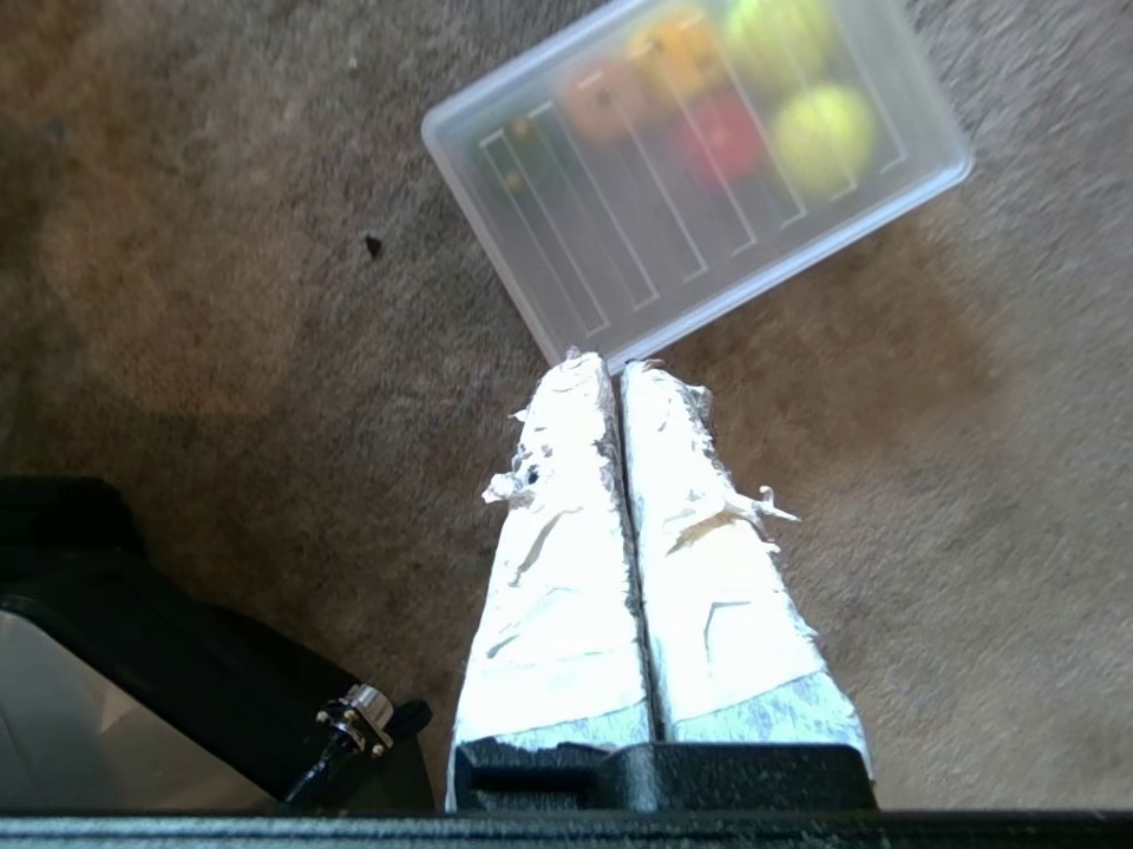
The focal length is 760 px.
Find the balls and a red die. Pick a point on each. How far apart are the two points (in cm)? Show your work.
Balls: at (823, 136), depth ≈ 44.9 cm
Red die: at (722, 136), depth ≈ 45.3 cm
Gap in the image plane ≈ 5.9 cm
Depth gap = 45.3 - 44.9 = 0.4 cm
Total distance = √(gap in the image plane² + depth gap²) = √(5.9² + 0.4²) = 5.9 cm
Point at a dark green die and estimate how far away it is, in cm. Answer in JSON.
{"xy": [516, 160], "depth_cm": 45.0}
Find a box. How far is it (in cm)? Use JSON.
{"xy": [499, 230], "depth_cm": 44.6}
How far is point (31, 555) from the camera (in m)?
0.335
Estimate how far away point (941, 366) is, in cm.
52.8
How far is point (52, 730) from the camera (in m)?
0.307
